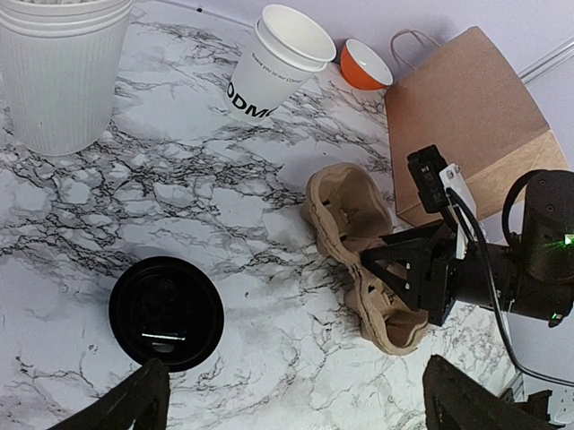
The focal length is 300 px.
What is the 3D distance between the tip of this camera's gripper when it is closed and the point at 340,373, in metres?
0.232

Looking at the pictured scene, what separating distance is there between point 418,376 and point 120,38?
0.491 metres

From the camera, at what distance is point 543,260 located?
6.09 inches

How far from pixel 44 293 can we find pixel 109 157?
13.6cm

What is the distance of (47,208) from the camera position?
0.196 m

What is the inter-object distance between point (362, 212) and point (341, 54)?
1.108ft

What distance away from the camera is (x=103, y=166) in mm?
237

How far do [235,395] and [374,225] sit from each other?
0.235 metres

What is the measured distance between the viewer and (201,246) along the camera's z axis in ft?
0.870

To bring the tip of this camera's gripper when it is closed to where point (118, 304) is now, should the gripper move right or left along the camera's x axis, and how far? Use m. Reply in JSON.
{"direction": "left", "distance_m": 0.127}

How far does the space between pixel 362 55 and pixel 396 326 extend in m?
0.494

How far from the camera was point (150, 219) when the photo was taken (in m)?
0.247

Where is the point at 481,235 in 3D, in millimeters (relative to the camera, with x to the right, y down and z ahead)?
(147, 11, 205)

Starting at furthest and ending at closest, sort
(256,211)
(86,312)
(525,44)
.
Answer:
(525,44) → (256,211) → (86,312)

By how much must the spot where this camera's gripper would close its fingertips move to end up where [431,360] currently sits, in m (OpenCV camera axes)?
(0.046, -0.006, -0.005)

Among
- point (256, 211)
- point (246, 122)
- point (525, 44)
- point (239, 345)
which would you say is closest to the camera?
point (239, 345)

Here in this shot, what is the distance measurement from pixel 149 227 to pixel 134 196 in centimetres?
3.2

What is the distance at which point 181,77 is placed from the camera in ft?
1.058

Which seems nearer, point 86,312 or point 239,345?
point 86,312

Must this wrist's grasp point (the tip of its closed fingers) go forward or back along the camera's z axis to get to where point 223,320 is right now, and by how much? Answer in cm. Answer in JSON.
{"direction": "forward", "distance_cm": 13.7}

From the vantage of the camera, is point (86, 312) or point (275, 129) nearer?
point (86, 312)

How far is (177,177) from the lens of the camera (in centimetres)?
27.6

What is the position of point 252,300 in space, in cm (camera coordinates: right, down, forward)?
(-3.7, 7.4, 27.3)

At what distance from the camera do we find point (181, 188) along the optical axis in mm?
275

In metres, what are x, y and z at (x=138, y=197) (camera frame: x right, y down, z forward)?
(-0.138, -0.021, 0.247)

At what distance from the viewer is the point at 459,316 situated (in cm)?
45.6
